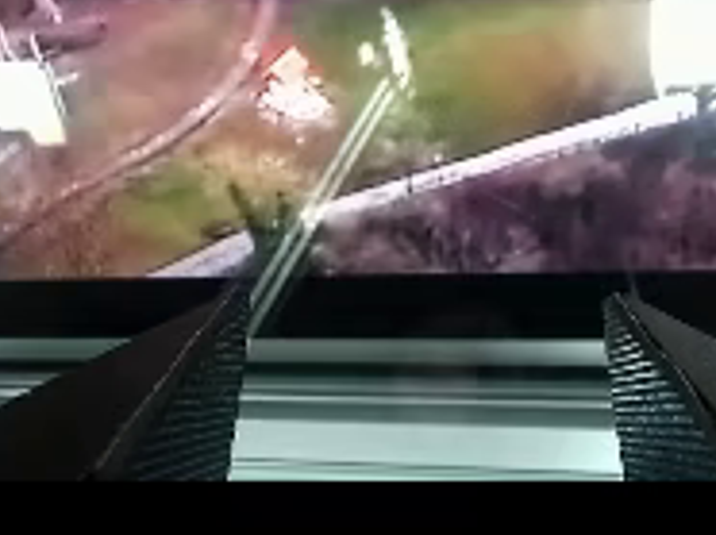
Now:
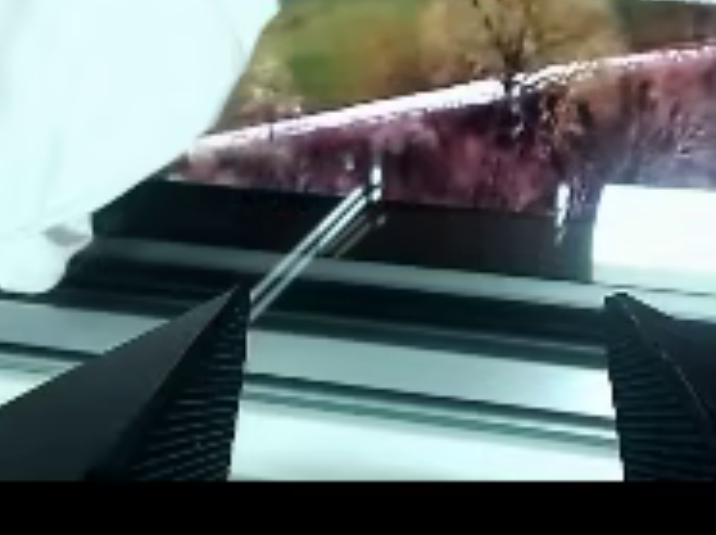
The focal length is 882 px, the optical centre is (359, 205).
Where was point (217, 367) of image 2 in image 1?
on the gripper
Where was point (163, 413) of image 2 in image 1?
on the gripper
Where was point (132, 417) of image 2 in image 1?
on the gripper
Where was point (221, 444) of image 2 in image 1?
on the gripper
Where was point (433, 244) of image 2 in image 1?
[403, 313]
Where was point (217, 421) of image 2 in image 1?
on the gripper
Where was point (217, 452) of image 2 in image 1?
on the gripper
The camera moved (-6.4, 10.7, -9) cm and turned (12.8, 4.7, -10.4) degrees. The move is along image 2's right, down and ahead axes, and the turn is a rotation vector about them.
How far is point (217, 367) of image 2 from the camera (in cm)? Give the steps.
Match in image 1: it moves with the camera, so can't triangulate
Depth: about 13.9 cm
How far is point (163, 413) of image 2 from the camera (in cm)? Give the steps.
Match in image 1: it moves with the camera, so can't triangulate
Depth: about 11.8 cm
